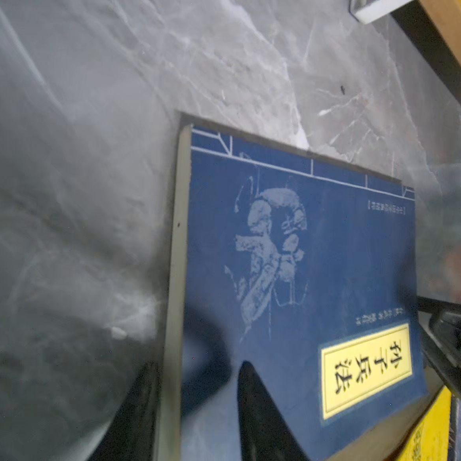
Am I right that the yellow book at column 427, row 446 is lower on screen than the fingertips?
Yes.
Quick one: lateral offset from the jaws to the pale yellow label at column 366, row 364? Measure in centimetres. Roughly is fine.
9 centimetres right.
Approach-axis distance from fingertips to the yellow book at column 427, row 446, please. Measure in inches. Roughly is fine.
~2 inches.
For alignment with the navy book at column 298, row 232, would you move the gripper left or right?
Right.
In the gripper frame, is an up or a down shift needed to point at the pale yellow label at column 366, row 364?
Down.
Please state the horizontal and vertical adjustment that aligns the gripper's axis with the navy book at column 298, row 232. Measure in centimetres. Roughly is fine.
5 centimetres right; 3 centimetres up.
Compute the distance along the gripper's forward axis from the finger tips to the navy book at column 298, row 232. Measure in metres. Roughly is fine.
~0.04 metres.
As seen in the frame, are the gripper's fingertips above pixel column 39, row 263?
No.
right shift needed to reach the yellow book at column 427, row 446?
Yes.
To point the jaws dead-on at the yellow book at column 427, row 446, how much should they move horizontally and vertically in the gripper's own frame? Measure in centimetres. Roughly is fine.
18 centimetres right; 15 centimetres down.
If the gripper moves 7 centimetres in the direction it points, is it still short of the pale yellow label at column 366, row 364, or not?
No.
